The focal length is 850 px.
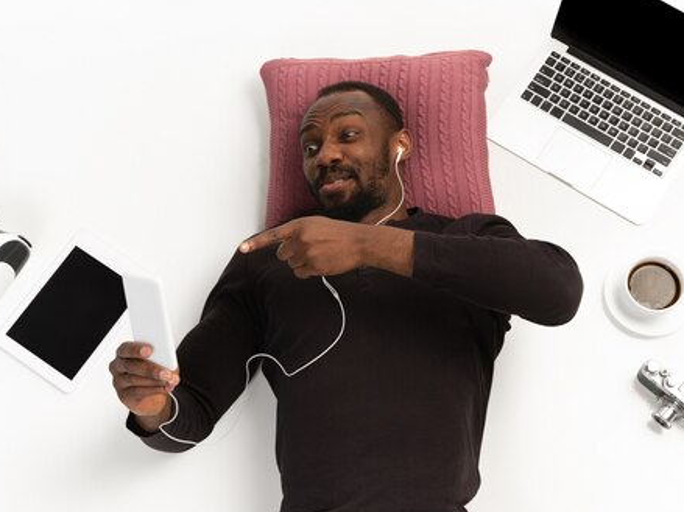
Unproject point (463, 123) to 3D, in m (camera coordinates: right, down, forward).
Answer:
(0.27, -0.29, 1.87)

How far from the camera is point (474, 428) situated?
164 centimetres

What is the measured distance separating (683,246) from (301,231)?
96 cm

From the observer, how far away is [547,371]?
181 cm

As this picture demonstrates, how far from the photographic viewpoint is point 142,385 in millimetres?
1414

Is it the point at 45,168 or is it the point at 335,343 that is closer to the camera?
the point at 335,343

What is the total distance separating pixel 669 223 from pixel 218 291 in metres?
1.02

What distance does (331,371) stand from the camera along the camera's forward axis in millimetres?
1588

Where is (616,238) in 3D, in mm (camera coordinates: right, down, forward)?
(620, -39, 1912)

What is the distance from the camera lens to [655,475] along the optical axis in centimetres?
173

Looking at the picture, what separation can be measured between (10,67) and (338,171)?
1.02 m

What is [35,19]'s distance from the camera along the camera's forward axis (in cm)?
222

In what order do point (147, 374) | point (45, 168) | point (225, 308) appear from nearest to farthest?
1. point (147, 374)
2. point (225, 308)
3. point (45, 168)

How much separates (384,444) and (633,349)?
63 cm

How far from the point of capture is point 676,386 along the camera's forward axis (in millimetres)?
1718

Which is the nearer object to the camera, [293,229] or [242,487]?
[293,229]

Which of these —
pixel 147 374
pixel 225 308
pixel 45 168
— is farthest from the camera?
pixel 45 168

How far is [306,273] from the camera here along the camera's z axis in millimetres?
1443

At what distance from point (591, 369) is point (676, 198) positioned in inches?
18.2

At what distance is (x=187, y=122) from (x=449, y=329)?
89cm

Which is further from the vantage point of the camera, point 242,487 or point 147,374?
point 242,487

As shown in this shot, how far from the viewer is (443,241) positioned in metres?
1.45

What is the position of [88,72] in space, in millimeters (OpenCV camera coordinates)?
(-650, -471, 2156)
